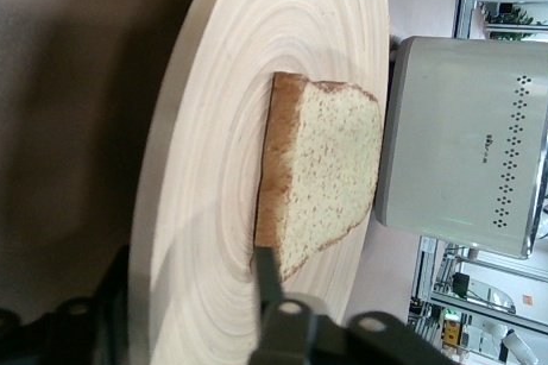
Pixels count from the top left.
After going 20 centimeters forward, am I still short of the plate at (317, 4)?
no
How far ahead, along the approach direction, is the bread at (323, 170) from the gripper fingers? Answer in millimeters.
roughly 122 millimeters
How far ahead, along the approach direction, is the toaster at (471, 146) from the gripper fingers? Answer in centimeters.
roughly 34.9 centimeters
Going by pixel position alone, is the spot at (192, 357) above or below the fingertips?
below
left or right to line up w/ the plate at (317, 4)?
right
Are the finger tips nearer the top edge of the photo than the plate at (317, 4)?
no
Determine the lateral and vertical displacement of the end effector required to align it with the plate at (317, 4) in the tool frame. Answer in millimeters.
right: 62 millimeters, up: 117 millimeters
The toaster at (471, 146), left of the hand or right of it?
right
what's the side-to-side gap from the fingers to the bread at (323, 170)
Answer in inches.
right: 2.8 inches
